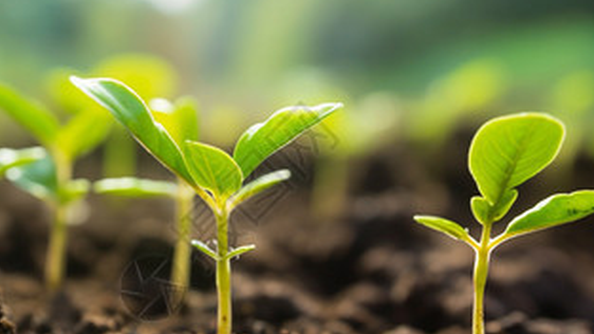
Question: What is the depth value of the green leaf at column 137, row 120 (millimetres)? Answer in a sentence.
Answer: That's 177 mm.

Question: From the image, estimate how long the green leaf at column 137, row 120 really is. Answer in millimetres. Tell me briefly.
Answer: 40 mm end to end.

